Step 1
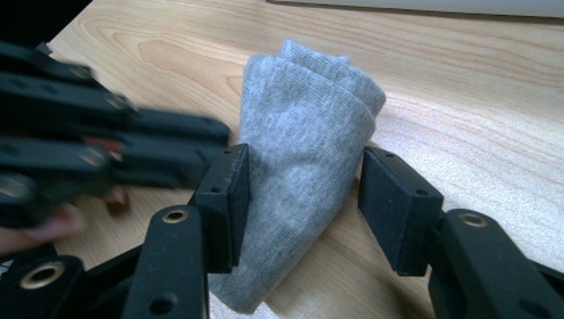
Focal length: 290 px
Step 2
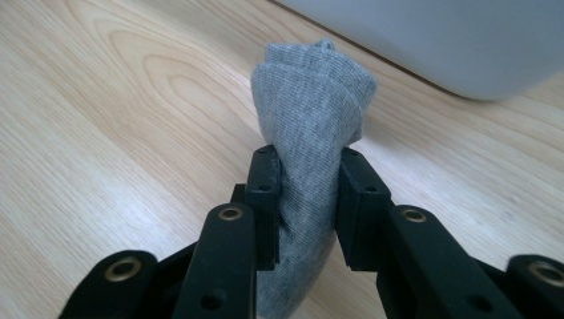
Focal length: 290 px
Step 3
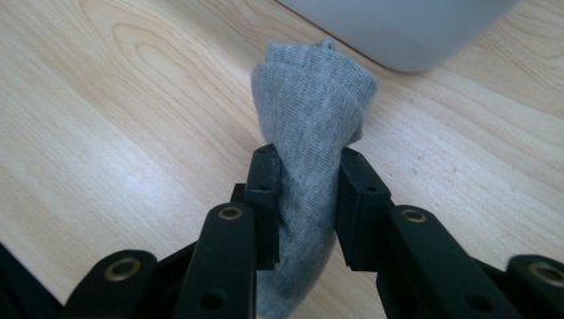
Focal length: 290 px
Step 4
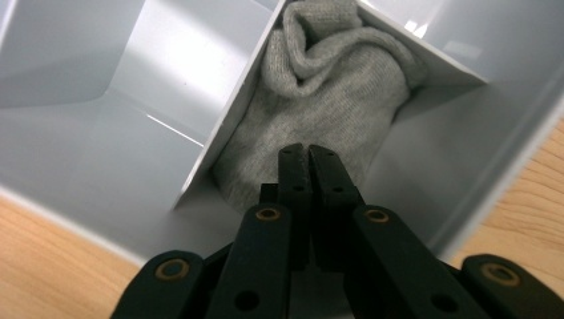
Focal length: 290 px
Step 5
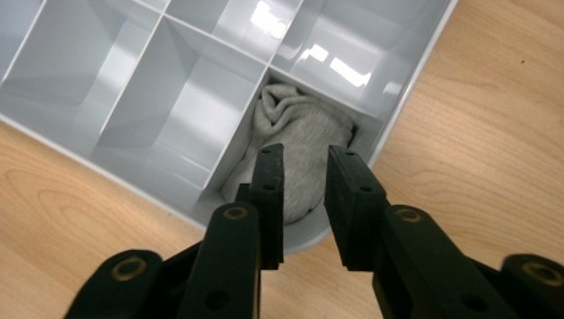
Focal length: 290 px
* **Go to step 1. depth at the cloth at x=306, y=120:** 8 cm
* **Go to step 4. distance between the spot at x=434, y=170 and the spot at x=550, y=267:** 13 cm
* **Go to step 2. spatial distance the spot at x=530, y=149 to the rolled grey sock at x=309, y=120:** 12 cm
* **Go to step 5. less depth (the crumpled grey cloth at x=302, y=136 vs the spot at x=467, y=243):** the crumpled grey cloth at x=302, y=136
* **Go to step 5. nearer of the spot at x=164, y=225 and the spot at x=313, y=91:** the spot at x=313, y=91
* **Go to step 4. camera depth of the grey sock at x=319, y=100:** 10 cm
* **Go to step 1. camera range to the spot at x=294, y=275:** 11 cm
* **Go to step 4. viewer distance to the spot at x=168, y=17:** 12 cm
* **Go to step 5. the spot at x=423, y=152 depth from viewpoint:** 19 cm
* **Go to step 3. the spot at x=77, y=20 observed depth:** 18 cm
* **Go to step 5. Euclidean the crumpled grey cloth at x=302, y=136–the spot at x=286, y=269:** 9 cm
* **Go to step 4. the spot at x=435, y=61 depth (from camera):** 8 cm
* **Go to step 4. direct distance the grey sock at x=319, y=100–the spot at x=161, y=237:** 6 cm
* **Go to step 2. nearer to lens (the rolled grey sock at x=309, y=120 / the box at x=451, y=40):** the rolled grey sock
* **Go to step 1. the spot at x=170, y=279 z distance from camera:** 5 cm
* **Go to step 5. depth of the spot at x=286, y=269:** 19 cm
